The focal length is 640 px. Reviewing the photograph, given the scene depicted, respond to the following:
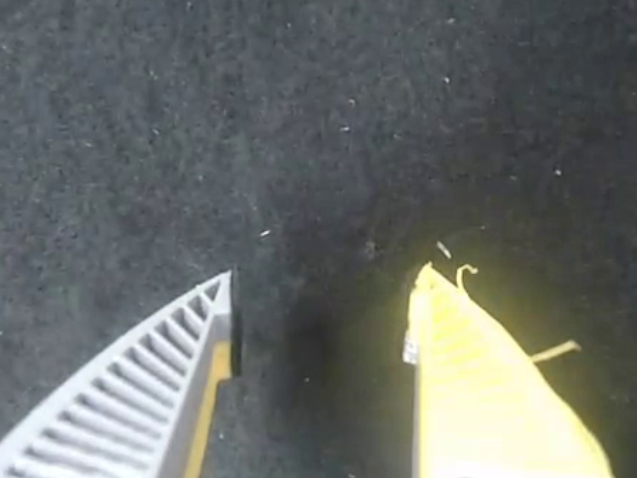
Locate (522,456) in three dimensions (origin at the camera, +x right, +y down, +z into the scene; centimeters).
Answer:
(2.5, 2.7, 8.2)

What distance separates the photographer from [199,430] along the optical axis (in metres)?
0.096

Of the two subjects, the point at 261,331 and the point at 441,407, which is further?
the point at 261,331

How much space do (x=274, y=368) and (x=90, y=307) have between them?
4.4cm

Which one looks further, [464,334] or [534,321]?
[534,321]

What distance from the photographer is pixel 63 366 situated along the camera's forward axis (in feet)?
0.483

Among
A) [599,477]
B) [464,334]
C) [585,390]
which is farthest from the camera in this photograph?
[585,390]

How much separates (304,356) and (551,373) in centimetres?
5.3

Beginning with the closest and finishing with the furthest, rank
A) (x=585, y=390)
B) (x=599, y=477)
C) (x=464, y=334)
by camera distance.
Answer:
(x=599, y=477)
(x=464, y=334)
(x=585, y=390)

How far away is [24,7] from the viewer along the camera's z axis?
147mm

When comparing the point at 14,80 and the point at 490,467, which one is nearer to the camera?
the point at 490,467

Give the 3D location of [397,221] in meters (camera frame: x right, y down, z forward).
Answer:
(0.018, -0.004, 0.143)

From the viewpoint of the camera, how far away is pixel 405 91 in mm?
143

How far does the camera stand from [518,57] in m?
0.142

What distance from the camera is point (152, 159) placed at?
0.479 ft

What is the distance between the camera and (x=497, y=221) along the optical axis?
142 mm

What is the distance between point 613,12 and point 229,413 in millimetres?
122

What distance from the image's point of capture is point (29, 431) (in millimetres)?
82

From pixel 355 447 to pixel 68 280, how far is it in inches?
2.91

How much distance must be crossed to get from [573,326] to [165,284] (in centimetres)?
9.0

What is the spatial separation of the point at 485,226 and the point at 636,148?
36 mm

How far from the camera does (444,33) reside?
0.143 metres

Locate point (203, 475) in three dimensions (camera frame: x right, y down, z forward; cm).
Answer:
(-2.5, 5.2, 14.5)
